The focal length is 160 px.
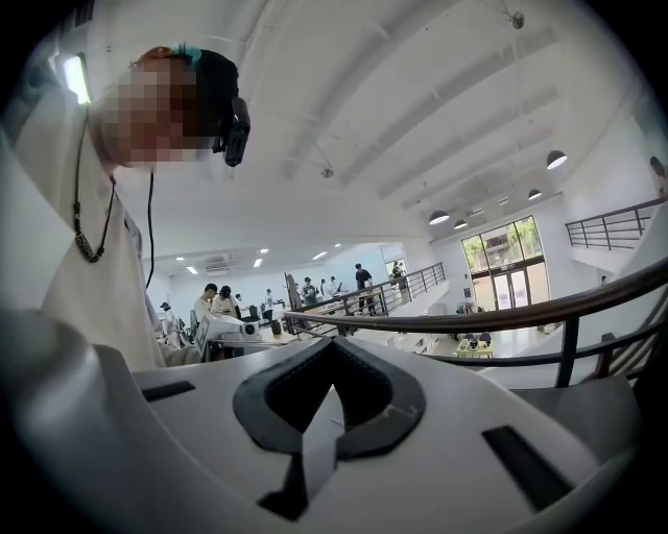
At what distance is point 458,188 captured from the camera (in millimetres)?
3871

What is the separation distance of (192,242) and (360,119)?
10.663ft

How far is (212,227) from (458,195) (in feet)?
21.741

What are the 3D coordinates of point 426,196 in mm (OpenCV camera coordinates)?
(2825, -2026, 4241)

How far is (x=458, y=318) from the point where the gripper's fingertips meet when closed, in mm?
733

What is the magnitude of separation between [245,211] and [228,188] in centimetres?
54.5

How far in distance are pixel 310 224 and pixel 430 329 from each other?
285.9 centimetres

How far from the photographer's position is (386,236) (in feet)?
14.512

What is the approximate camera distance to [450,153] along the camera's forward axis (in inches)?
104.35

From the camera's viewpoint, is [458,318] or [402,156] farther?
[402,156]

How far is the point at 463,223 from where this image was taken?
4.623 metres

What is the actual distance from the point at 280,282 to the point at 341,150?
17.459ft

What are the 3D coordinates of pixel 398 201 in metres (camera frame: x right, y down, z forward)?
(2.018, -1.920, 4.603)

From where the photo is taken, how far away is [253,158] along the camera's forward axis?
2177 millimetres

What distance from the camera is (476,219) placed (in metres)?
4.602

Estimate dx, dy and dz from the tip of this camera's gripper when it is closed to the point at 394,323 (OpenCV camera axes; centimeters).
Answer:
(34.5, 29.2, 72.1)

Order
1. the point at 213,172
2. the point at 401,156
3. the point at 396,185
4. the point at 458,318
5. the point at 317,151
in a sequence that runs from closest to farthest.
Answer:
the point at 458,318, the point at 213,172, the point at 317,151, the point at 401,156, the point at 396,185

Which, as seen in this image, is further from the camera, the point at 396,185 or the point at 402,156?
the point at 396,185

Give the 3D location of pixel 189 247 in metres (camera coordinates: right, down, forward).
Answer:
(-2.102, -0.218, 1.824)

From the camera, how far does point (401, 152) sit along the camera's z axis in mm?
2840

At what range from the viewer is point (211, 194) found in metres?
2.109

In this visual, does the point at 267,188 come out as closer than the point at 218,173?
No

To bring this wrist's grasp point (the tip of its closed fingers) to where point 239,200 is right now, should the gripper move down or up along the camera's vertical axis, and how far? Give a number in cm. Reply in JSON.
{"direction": "up", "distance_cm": 111.6}

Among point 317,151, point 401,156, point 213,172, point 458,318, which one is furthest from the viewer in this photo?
point 401,156

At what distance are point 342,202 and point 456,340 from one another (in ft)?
20.417

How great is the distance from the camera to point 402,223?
4.959 m

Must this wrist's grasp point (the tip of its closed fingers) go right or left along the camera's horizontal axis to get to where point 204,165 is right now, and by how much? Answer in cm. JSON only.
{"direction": "left", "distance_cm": 202.4}
